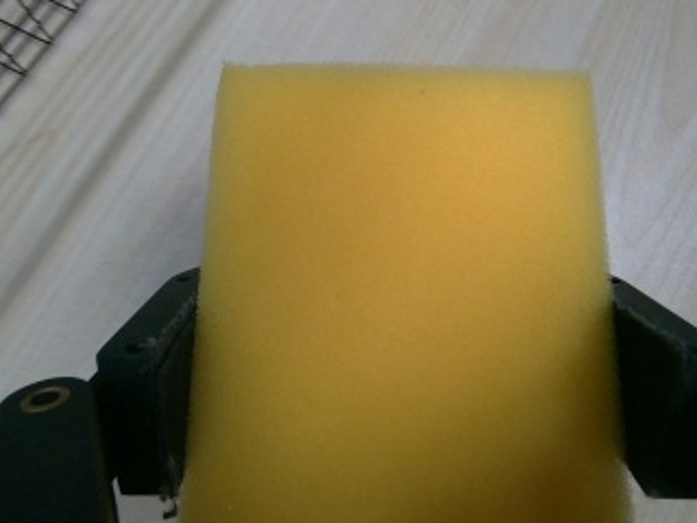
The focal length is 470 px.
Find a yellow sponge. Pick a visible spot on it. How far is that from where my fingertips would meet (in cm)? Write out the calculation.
Where the fingertips would meet: at (388, 293), depth ≈ 11.4 cm
Yellow sponge: at (404, 399), depth ≈ 7.1 cm
Ahead = object depth - fingertip depth = 7.1 - 11.4 = -4.3 cm
Right of the fingertips ≈ -0.1 cm
Down from the fingertips ≈ 1.3 cm
Distance = √(ahead² + right² + down²) = √((-4.3)² + (-0.1)² + 1.3²) = 4.5 cm
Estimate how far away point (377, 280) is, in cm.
7.3
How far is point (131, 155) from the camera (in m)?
0.142
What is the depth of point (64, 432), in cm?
5.7
